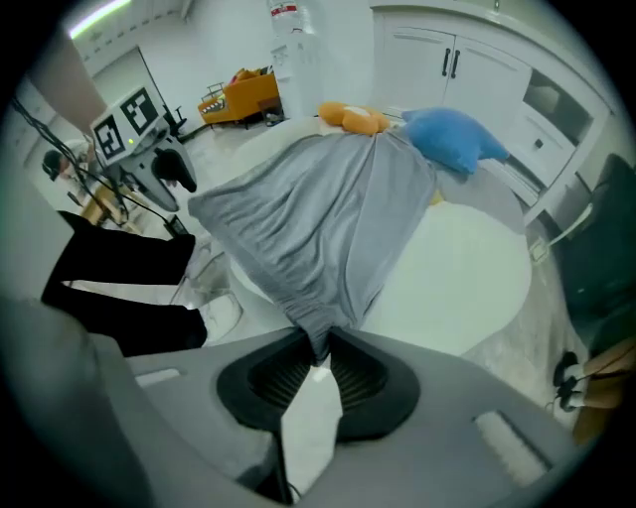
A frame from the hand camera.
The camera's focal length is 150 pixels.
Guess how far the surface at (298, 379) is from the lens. 88 mm.
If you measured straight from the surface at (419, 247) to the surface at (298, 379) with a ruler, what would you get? 193 mm.
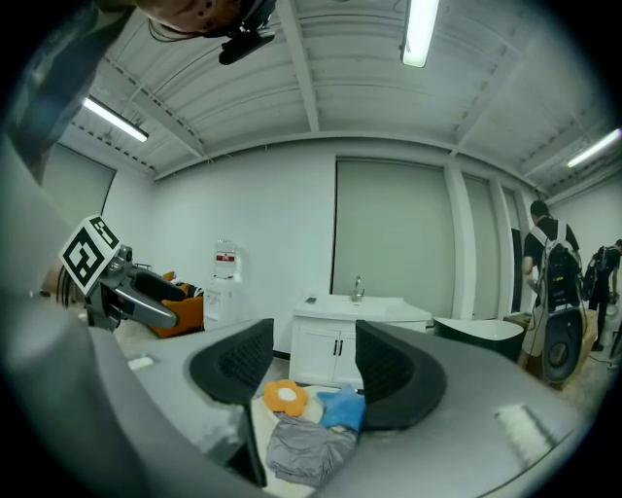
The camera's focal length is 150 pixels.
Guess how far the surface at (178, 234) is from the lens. 1926 mm.
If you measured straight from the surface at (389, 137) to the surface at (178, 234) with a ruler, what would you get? 3350 mm.
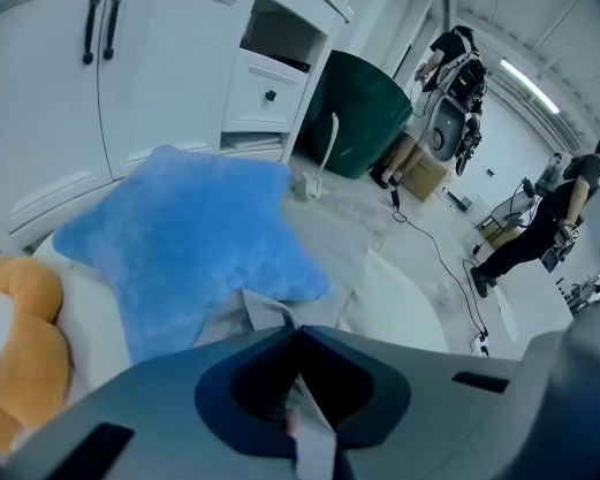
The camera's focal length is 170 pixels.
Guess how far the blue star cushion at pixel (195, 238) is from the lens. 132 mm.
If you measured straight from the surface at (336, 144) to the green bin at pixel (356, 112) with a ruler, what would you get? 253 mm.
